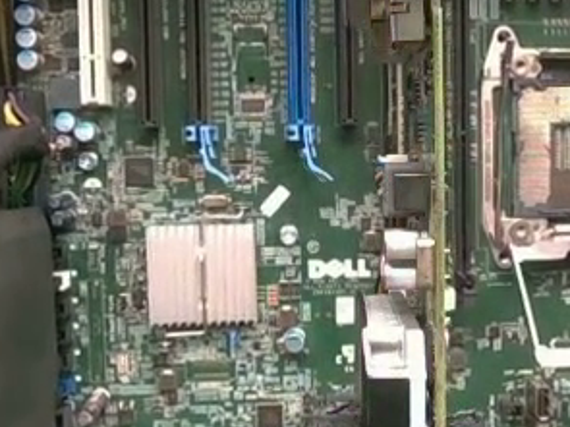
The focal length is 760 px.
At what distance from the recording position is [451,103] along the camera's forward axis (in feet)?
1.04

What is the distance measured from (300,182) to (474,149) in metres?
0.07

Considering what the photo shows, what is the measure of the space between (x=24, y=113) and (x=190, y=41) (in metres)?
0.07

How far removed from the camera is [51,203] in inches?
12.35

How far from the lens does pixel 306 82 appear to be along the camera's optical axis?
0.31 meters

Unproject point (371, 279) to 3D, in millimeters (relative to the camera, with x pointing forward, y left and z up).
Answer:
(325, -38, -28)

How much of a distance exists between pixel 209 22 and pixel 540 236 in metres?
0.17

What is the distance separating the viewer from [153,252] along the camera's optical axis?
32.0 centimetres

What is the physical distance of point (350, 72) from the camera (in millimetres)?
316

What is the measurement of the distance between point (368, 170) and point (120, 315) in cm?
12.0

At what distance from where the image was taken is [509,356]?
0.33 metres

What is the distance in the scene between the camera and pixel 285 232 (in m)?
0.32

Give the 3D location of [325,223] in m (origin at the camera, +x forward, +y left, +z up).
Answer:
(0.323, -0.018, -0.004)

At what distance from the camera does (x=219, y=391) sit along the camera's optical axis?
0.33 metres
